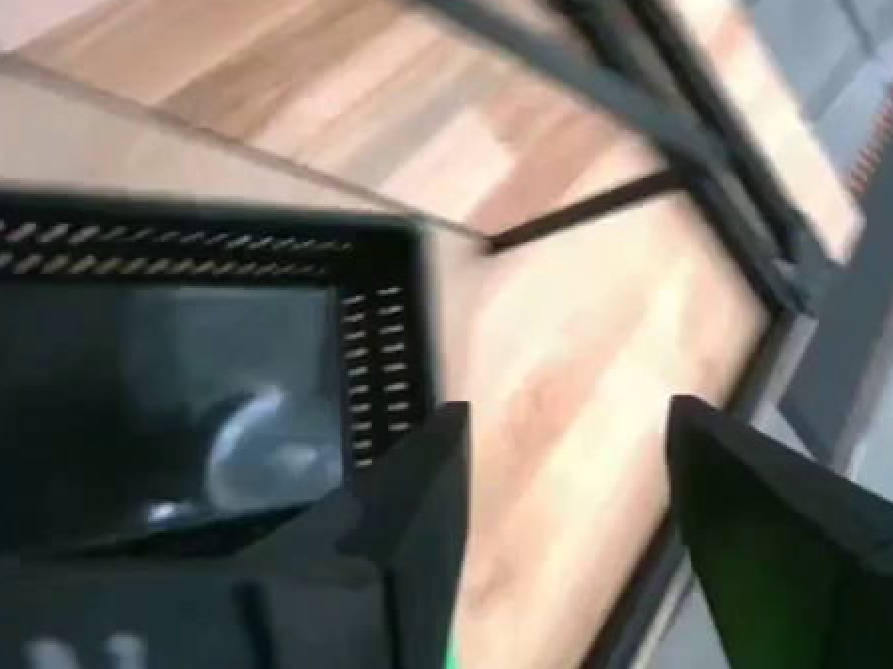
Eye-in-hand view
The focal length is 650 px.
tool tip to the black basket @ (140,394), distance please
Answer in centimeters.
22.0

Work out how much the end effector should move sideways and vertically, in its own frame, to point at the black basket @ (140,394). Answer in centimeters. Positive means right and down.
(-15.9, 6.6)

